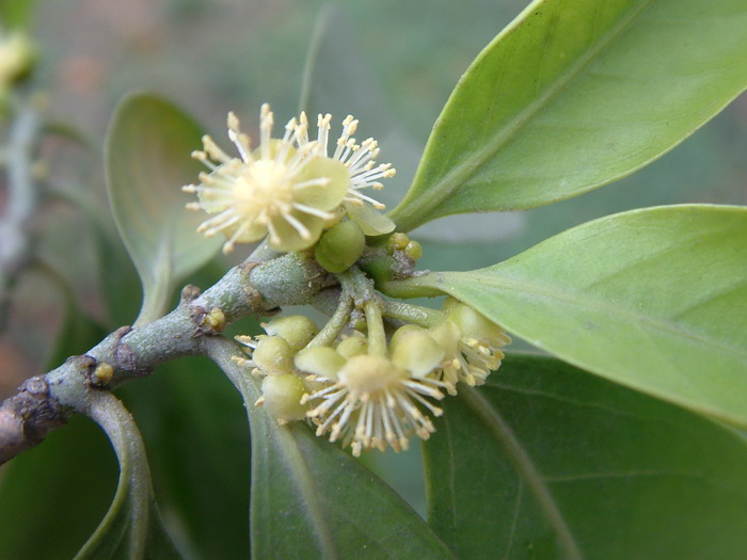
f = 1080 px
Operator: Work out which of the cream colored flower located at column 268, row 187 and the green leaf located at column 155, row 194 is closer to the camera.
1. the cream colored flower 2. the green leaf
Robot: 1
Operator: Estimate how far from the lens the tiny green sphere located at column 340, row 246 is.
1. 7.5 cm 2. 3.9 cm
Robot: 1
Operator: Find the depth of the green stem located at column 368, row 306.
1. 3.8 cm 2. 29.8 cm 3. 14.9 cm 4. 7.5 cm
Robot: 4
Operator: please estimate depth for the flower cluster located at column 371, row 376
1. 7.1 cm 2. 13.2 cm
Robot: 1
Operator: What is the depth value of pixel column 72, row 399?
1. 78.9 cm 2. 37.0 cm 3. 17.3 cm 4. 8.1 cm
Robot: 4
Operator: Give me the range from the camera to pixel column 651, row 96.
1. 1.8 cm 2. 7.7 cm 3. 3.7 cm
Robot: 2
Operator: What distance separates pixel column 727, row 389 from the camera?
1. 12.0 cm 2. 6.5 cm 3. 22.3 cm
Robot: 2
